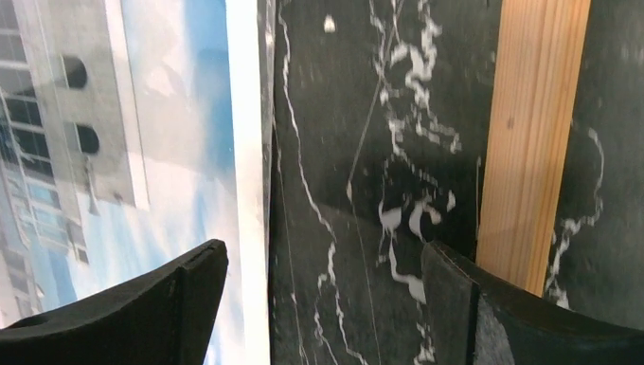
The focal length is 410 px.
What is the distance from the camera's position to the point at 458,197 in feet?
0.46

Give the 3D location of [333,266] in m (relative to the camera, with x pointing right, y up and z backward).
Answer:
(0.005, -0.036, -0.173)

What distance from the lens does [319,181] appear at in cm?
16.6

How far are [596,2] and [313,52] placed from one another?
0.293 feet

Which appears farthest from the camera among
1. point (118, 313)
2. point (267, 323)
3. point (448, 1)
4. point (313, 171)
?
point (267, 323)

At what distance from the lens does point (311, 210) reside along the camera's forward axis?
172 mm

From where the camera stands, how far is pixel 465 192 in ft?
0.45

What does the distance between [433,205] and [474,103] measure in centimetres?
3.8

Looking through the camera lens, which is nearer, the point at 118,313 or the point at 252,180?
the point at 118,313

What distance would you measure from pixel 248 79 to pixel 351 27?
47 mm

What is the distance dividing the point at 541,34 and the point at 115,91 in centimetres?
18.9

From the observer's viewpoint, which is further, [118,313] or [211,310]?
[211,310]

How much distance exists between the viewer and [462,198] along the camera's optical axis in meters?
0.14

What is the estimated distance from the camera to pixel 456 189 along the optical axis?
13.9 cm

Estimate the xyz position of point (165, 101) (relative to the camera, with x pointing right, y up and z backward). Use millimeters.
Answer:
(-71, 37, -193)

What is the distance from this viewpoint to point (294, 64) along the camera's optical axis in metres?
0.16

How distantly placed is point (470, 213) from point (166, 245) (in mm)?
158

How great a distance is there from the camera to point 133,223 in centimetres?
23.0

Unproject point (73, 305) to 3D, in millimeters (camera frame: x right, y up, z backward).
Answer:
(-53, -27, -89)

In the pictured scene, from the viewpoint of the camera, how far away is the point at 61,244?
276 mm

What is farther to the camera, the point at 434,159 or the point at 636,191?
the point at 434,159

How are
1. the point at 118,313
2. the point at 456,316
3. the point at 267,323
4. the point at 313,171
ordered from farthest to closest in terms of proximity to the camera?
the point at 267,323 → the point at 313,171 → the point at 456,316 → the point at 118,313

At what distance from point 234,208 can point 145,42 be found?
8.4 centimetres
